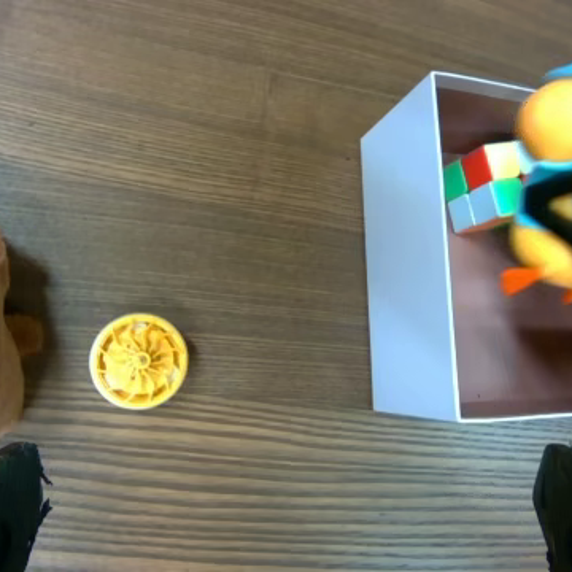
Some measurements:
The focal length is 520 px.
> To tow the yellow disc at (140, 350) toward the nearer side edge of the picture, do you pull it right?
no
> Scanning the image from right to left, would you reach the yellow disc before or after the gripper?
after
